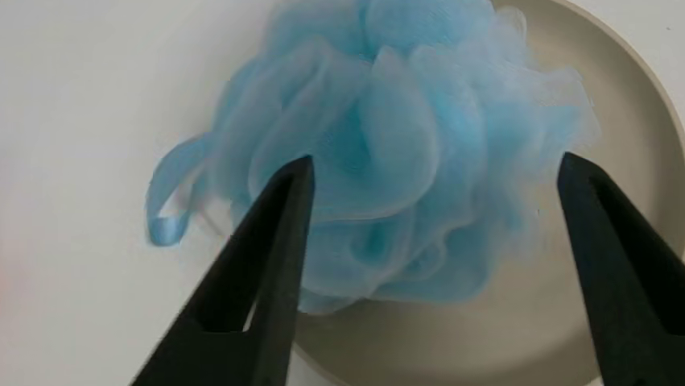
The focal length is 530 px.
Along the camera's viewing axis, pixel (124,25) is 34.2 cm out.
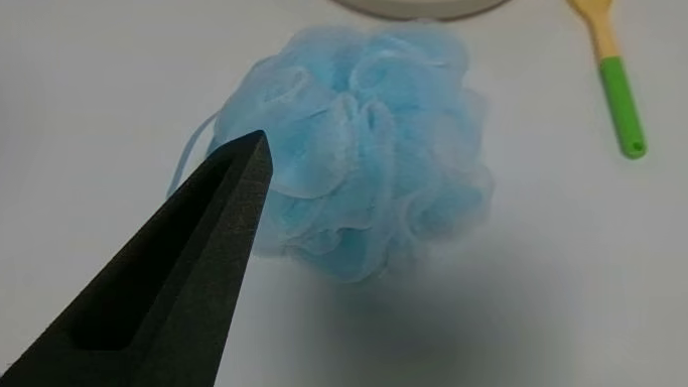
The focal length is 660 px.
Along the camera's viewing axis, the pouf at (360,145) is 30.1 cm out.
